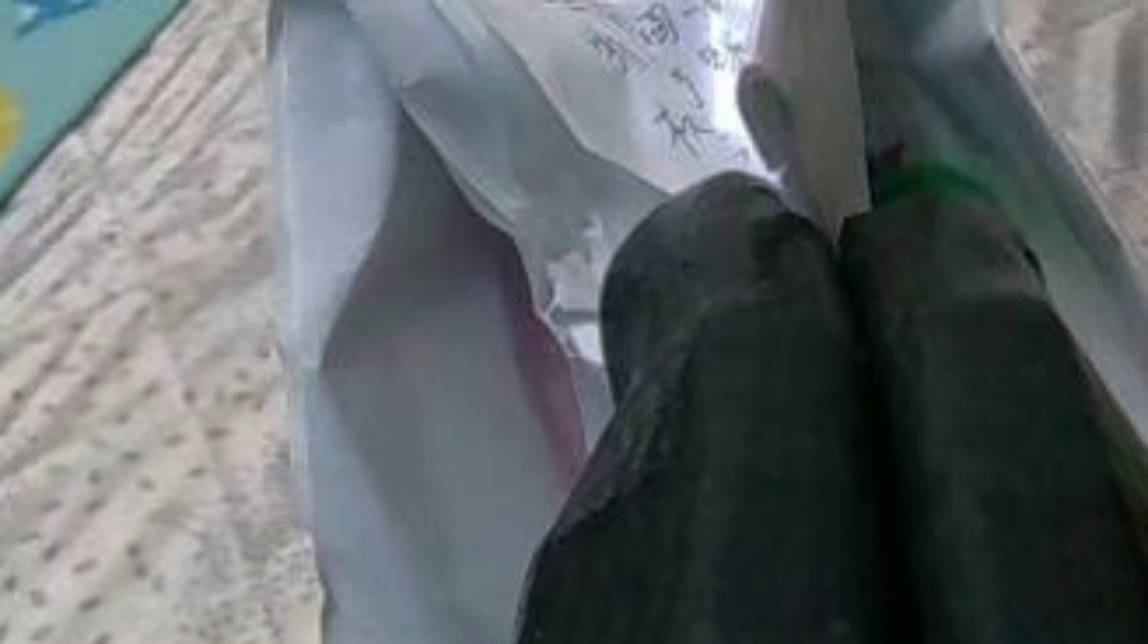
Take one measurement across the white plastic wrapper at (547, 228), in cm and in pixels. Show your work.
Actual span ≈ 6.5 cm
Edge pixels: (285, 321), (1014, 63)
Apparent span = √((1014 - 285)² + (321 - 63)²) = 773 px
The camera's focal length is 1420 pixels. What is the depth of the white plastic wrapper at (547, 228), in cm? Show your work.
Distance from the camera = focal length × actual span / apparent span = 1420 × 6.5 / 773 = 11.9 cm
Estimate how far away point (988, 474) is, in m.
0.066
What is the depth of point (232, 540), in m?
0.528
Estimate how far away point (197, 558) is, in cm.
52.4
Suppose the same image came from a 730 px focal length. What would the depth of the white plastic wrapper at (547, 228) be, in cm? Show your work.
Distance from the camera = focal length × actual span / apparent span = 730 × 6.5 / 773 = 6.1 cm
